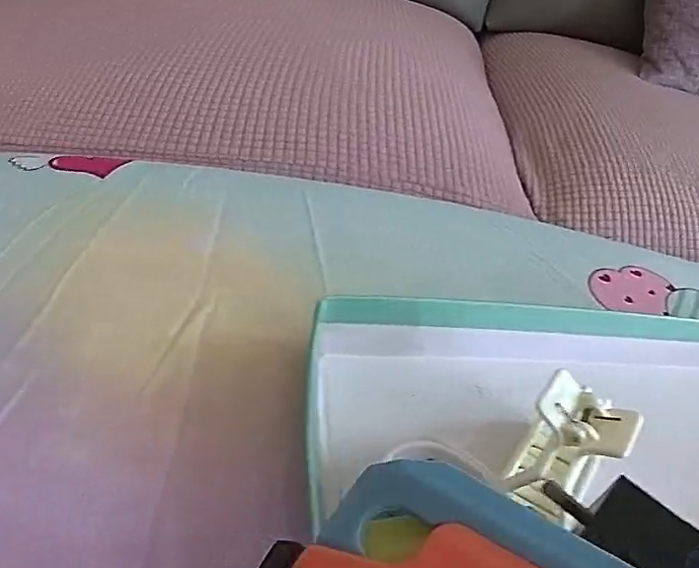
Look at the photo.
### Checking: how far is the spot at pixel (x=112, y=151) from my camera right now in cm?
37.9 centimetres

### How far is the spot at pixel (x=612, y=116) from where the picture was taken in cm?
54.5 centimetres

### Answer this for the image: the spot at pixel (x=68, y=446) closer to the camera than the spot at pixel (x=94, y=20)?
yes

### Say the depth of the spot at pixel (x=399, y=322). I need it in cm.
24.4 centimetres

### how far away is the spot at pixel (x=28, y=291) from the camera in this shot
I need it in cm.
25.8 centimetres

